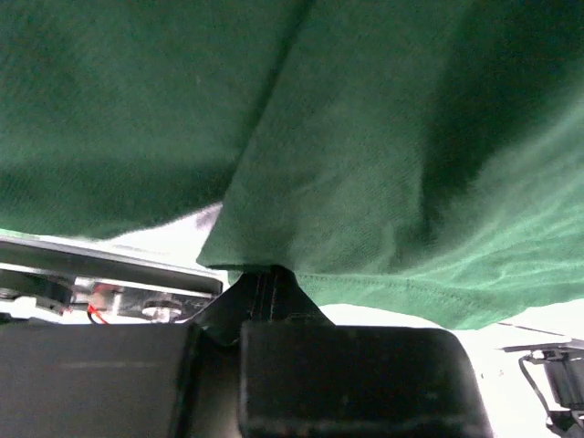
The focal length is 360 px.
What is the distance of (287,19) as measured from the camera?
5.0cm

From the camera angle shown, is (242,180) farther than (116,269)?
No

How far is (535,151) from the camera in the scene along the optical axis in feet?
0.25

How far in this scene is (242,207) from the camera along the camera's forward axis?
8.6cm

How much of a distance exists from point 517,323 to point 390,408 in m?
0.32

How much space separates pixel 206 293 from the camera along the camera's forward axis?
0.586 ft

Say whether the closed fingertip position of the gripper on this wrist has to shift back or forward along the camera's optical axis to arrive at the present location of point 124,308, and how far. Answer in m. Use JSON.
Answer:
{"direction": "forward", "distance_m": 0.050}

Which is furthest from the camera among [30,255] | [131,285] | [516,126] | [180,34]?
[131,285]

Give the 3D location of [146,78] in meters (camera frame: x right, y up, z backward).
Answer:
(-0.021, 0.022, -0.054)

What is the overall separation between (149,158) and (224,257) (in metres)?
0.04

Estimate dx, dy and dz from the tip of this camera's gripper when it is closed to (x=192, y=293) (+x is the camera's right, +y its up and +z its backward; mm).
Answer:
(-41, -19, -30)

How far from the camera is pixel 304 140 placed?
0.228 feet

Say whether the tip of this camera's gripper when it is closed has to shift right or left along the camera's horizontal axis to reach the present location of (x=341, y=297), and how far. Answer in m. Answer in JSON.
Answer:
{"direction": "right", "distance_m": 0.032}

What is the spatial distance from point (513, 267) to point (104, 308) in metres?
0.20

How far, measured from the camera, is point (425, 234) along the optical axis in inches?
3.99

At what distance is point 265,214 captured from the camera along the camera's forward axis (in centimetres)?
8.8

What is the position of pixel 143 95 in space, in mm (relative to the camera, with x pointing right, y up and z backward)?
(-23, 20, -57)

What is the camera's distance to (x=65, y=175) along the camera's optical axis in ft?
0.23

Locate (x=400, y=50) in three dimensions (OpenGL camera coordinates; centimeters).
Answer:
(1.8, 2.7, -5.6)

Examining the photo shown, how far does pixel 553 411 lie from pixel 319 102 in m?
0.56

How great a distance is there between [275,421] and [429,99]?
0.198 feet

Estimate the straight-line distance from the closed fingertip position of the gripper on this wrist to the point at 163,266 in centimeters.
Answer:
5.6

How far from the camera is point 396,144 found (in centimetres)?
7.4

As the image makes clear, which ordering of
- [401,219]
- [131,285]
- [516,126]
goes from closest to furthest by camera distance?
[516,126]
[401,219]
[131,285]

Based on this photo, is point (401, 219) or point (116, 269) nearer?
point (401, 219)

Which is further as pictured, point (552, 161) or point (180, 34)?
point (552, 161)
